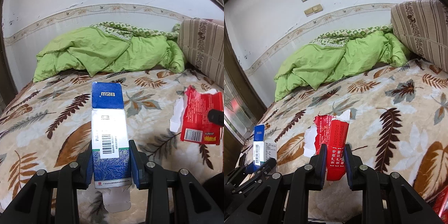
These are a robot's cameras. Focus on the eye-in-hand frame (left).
Pick the farther one: the crumpled green quilt at (109, 49) or the surface at (138, 151).
1) the crumpled green quilt at (109, 49)
2) the surface at (138, 151)
=> 1
Pick the farther one: the leaf-patterned bed at (58, 123) or the surface at (100, 156).
1) the surface at (100, 156)
2) the leaf-patterned bed at (58, 123)
=> 2
Pick the farther one: the surface at (134, 135) or the surface at (173, 58).
1) the surface at (173, 58)
2) the surface at (134, 135)
=> 1
Pick the farther one: the surface at (159, 48) or the surface at (113, 91).
1) the surface at (113, 91)
2) the surface at (159, 48)
=> 2
what is distance of the surface at (55, 185) to the camera
1) 6.1 cm
2) 15.6 cm
3) 9.7 cm
=> 1
What distance is there between the crumpled green quilt at (109, 49) and the leaf-patterned bed at (58, 123)?
1) 100.8 cm
2) 53.7 cm
=> 2
For the log: distance between the surface at (134, 135) and the surface at (159, 48)?
1) 66.7 cm
2) 114.5 cm
=> 1
